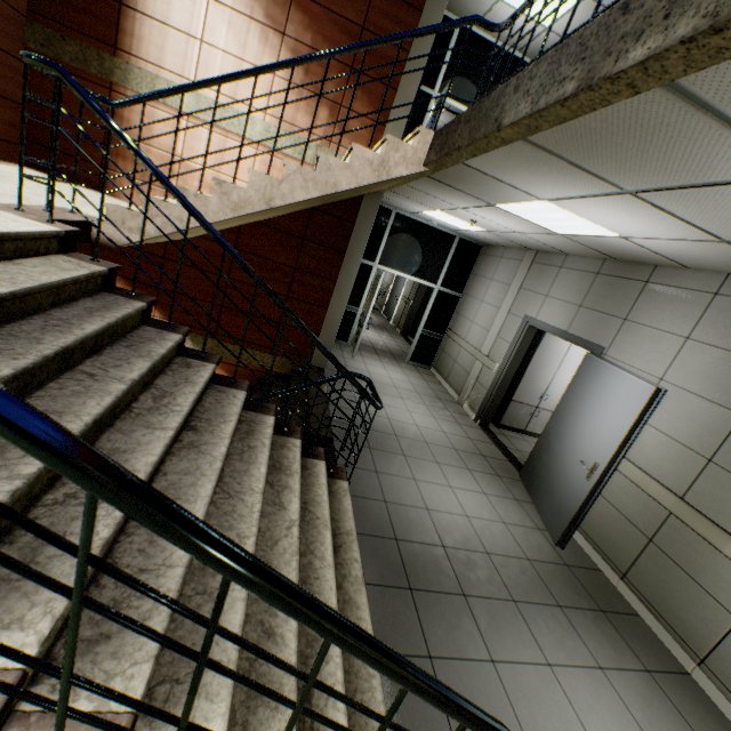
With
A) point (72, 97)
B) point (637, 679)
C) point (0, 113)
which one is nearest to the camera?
point (637, 679)

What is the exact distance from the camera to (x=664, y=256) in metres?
3.92

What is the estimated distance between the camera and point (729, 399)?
3365mm

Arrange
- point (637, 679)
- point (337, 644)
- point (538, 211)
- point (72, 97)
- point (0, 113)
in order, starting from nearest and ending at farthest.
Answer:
point (337, 644), point (637, 679), point (538, 211), point (0, 113), point (72, 97)

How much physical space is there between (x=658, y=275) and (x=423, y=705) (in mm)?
4891

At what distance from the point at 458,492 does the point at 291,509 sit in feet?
8.59

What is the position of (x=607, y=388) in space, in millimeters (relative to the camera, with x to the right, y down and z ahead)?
(2781, 270, 4207)

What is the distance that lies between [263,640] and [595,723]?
2.40m

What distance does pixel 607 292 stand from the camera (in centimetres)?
495

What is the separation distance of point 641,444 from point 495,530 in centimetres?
185

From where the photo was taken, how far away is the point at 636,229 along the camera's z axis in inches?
129

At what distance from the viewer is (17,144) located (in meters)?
5.02

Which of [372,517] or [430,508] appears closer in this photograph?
[372,517]

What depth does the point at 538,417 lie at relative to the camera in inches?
283

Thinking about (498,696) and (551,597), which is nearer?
(498,696)

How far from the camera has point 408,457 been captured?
4.88 meters

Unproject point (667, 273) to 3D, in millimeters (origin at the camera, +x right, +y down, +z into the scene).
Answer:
(3497, -1064, 4230)

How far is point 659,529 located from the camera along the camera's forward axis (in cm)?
362

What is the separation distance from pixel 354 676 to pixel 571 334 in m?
5.00

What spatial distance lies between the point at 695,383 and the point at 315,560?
3996 mm

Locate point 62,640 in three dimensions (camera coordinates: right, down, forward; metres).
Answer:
(-0.98, 0.89, 1.19)

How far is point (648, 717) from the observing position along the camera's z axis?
8.54ft
